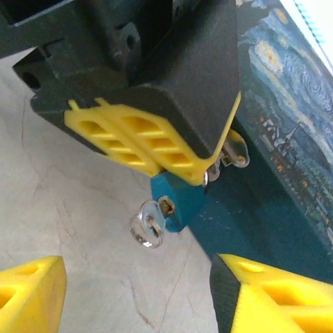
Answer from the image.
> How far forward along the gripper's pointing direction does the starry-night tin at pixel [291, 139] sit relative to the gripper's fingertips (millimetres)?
59 millimetres
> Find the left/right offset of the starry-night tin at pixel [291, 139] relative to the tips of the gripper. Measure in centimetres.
right: 7.5 centimetres
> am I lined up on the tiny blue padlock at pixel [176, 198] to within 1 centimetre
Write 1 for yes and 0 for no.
0
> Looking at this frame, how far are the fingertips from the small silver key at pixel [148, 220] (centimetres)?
1.8 centimetres
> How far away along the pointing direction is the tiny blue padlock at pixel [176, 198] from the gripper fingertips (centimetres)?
2.2 centimetres
